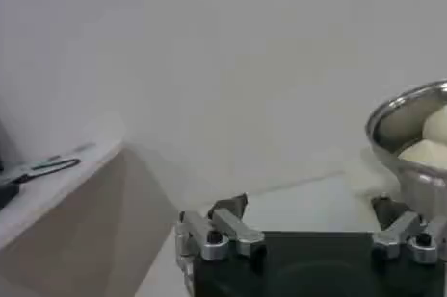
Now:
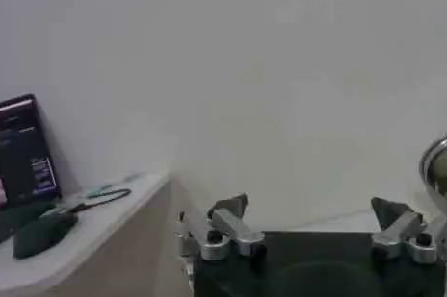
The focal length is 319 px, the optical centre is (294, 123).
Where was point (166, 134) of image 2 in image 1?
[117, 101]
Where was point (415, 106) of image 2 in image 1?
[371, 73]
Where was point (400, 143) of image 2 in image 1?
[356, 110]
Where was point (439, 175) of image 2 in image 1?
[386, 134]
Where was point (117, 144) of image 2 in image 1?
[63, 112]
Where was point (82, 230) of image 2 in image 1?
[24, 200]
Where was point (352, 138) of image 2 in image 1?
[310, 105]
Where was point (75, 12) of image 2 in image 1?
out of view
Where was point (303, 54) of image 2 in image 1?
[261, 18]
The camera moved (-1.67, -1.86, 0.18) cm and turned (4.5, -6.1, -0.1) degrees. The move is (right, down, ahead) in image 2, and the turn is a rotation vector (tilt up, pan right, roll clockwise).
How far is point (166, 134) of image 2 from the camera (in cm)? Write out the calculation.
Same point in image 1: (117, 101)
Lens distortion: small
Without the rotation = (117, 101) rotated by (-4.5, 6.1, 0.1) degrees = (159, 126)
Disparity in y = 126 - 134 = -8 px, too small to triangulate
Estimated depth: about 74.1 cm
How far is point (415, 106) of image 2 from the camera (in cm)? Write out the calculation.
Same point in image 1: (371, 73)
Lens distortion: small
Without the rotation = (371, 73) rotated by (-4.5, 6.1, 0.1) degrees = (407, 97)
Disparity in y = 97 - 106 = -9 px, too small to triangulate
Estimated depth: about 65.7 cm
